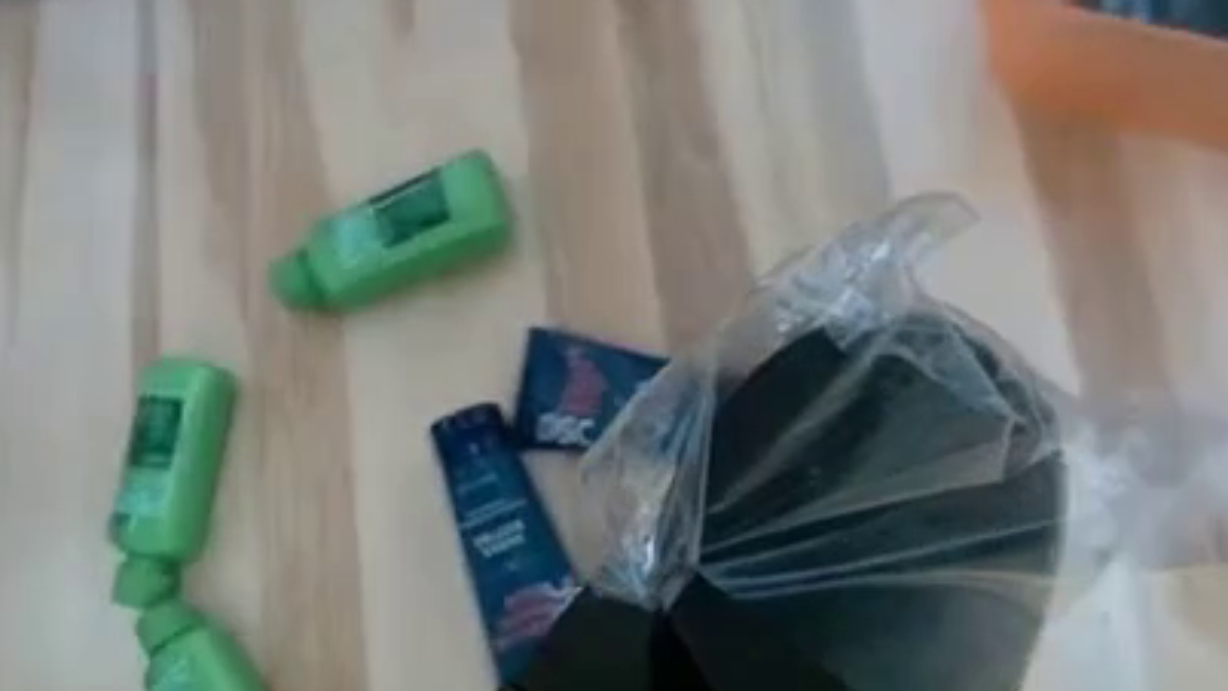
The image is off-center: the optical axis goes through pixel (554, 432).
Output the position of the green mini bottle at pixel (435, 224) relative to the camera: x, y, z in millimetres, axes x right, y down, z forward. Answer: [-45, -79, 378]
